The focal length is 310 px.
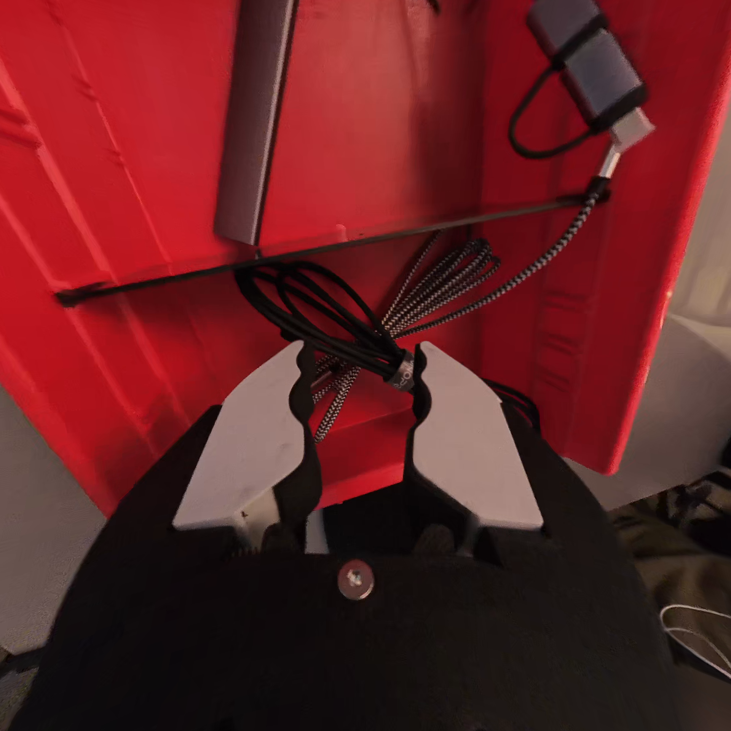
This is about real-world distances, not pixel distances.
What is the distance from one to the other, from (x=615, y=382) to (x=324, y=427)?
15.1 cm

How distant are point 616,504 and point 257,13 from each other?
54.5 centimetres

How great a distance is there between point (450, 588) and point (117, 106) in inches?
8.08

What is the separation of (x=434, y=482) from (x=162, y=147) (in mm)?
180

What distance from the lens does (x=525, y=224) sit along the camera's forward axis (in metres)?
0.164

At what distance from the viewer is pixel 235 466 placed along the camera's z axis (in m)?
0.073

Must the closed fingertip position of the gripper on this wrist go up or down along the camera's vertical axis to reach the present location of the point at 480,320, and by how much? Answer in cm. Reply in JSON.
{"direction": "up", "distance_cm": 2.3}

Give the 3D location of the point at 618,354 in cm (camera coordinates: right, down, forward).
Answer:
(11.6, -0.5, 14.1)

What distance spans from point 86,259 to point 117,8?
0.345 ft

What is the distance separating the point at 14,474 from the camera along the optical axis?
0.182 metres

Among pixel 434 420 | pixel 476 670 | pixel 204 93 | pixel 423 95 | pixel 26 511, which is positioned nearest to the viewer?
pixel 476 670

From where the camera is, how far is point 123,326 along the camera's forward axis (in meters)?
0.115

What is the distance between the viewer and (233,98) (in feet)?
0.439

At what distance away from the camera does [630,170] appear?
117mm

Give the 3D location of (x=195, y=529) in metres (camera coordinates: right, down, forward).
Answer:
(-0.034, 0.033, 0.061)

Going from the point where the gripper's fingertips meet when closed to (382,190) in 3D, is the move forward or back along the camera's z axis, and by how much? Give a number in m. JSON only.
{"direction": "forward", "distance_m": 0.027}

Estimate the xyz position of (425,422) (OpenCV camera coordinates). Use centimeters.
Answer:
(1.7, 1.6, 8.5)

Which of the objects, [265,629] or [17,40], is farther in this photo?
[17,40]

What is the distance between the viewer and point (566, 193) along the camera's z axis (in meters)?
0.139

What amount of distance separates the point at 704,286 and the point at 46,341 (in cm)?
43.4

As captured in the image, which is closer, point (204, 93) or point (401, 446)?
point (204, 93)

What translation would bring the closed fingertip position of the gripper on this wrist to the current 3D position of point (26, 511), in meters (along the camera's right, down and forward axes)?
(-0.213, 0.101, 0.049)

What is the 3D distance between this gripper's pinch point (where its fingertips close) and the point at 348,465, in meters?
0.091

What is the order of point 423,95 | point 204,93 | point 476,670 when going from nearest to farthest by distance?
1. point 476,670
2. point 204,93
3. point 423,95

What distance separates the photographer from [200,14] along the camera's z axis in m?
0.127

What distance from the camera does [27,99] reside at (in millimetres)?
93

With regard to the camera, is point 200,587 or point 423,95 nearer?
point 200,587
